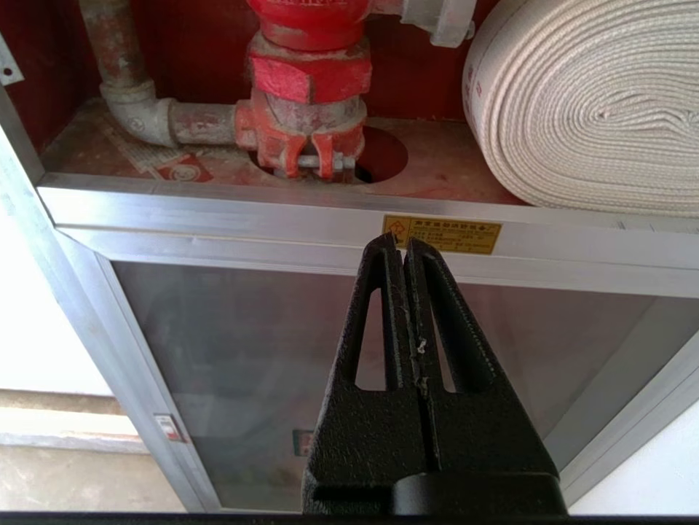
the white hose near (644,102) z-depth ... 33.1 cm.
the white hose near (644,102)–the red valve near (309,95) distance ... 23.9 cm.
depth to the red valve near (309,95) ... 34.1 cm.
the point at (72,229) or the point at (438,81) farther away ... The point at (438,81).
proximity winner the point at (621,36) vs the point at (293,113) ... The point at (621,36).
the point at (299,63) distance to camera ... 33.3 cm.
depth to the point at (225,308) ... 46.0 cm.
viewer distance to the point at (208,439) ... 68.6 cm.
